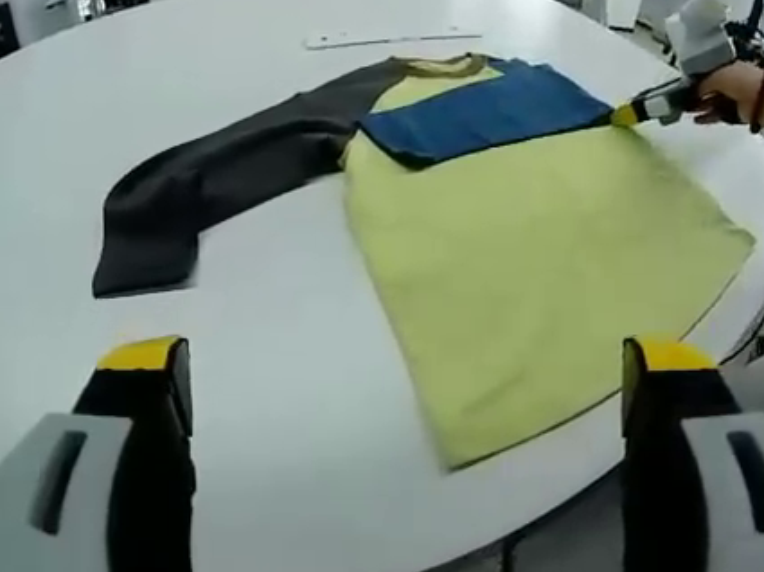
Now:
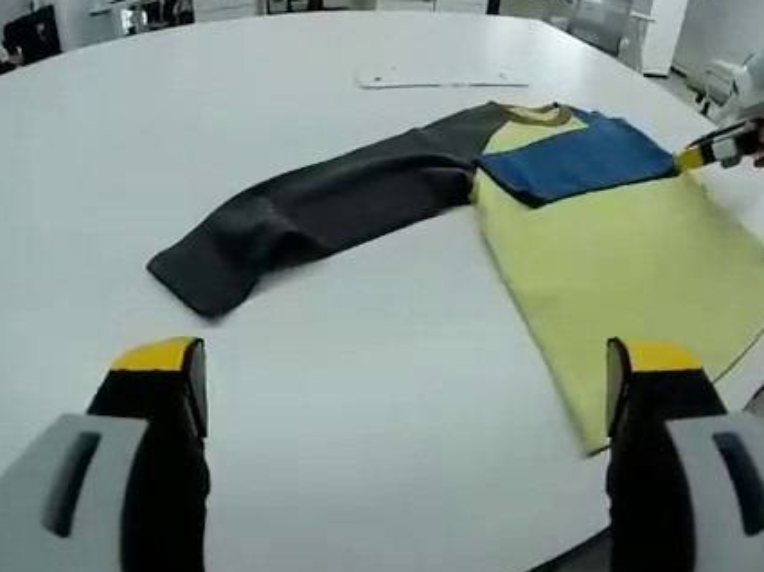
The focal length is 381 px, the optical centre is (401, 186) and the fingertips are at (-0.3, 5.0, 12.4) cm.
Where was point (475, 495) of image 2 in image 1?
[431, 471]
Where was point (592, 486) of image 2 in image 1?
[557, 458]
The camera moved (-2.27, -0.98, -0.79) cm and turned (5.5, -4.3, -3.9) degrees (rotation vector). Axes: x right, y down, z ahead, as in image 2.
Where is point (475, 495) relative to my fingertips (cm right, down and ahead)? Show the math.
In image 1: (431, 471)
Lens distortion: too large to triangulate
Depth ≈ 15.3 cm
Right of the camera ≈ 4.0 cm
Down from the camera ≈ 16.8 cm
Offset = (right, down, depth) − fingertips = (4.0, 16.8, 15.3) − (-0.3, 5.0, 12.4) = (4.3, 11.8, 2.9) cm
If I closed now, would that point be between the fingertips? no
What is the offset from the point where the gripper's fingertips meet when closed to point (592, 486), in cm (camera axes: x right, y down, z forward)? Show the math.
In image 1: (557, 458)
Lens distortion: too large to triangulate
Depth ≈ 14.8 cm
Right of the camera ≈ 11.1 cm
Down from the camera ≈ 17.5 cm
Offset = (right, down, depth) − fingertips = (11.1, 17.5, 14.8) − (-0.3, 5.0, 12.4) = (11.4, 12.5, 2.4) cm
If I closed now, would that point be between the fingertips? no
